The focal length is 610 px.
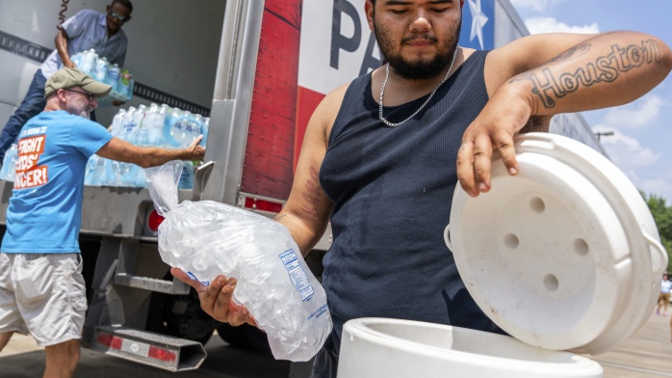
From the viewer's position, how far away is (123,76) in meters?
5.13

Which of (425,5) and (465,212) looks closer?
(465,212)

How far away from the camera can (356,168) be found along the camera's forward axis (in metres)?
1.61

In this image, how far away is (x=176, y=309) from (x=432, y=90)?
109 inches

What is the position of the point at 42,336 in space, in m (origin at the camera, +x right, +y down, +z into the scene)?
(-1.56, 0.78, 3.25)

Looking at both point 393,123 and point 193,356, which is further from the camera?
point 193,356

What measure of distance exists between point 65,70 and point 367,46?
6.04ft

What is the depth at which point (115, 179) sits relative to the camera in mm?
4168

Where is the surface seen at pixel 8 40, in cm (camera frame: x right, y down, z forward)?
(-254, -114, 474)

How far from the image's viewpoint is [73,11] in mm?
5306

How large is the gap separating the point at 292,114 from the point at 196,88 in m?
3.37

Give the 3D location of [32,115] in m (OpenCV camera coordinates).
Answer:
(-2.33, -0.57, 4.70)

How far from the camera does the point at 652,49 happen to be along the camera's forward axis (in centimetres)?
124

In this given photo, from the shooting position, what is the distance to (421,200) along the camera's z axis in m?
1.50

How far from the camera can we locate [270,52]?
123 inches

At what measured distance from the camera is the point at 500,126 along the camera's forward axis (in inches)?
43.0

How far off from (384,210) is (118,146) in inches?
94.2

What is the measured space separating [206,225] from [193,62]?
5.24 m

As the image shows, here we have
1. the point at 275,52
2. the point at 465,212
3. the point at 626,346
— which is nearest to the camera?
the point at 465,212

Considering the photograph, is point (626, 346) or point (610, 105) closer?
point (610, 105)

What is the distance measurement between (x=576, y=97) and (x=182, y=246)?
911 mm

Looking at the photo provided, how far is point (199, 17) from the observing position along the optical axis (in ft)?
20.9

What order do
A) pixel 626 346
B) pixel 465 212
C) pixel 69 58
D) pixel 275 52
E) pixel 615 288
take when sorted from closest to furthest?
pixel 615 288 → pixel 465 212 → pixel 275 52 → pixel 69 58 → pixel 626 346
